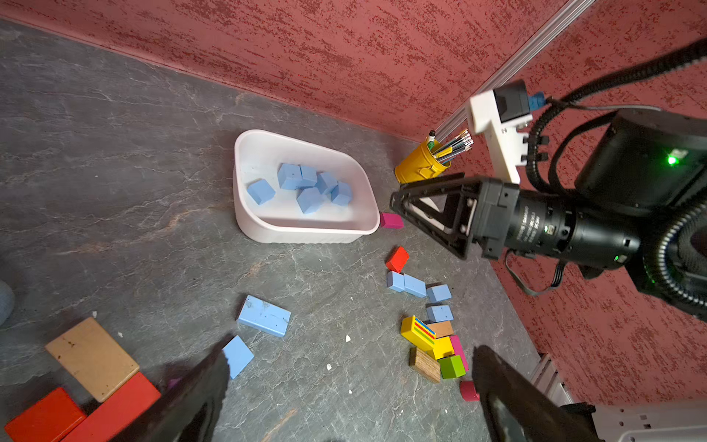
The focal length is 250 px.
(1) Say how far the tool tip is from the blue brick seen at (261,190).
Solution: 33.6 cm
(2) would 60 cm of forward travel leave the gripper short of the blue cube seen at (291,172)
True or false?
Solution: false
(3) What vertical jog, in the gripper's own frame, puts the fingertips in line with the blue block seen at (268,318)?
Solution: down by 15.6 cm
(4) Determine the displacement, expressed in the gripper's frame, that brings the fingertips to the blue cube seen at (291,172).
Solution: left by 10.1 cm, down by 3.6 cm, forward by 34.8 cm
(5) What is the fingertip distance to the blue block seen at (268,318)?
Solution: 24.7 cm
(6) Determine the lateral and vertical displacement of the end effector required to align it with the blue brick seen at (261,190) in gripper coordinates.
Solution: left by 13.8 cm, down by 5.0 cm
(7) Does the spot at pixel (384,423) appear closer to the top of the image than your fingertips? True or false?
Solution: false
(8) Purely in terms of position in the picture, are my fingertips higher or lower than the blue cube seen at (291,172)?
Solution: lower
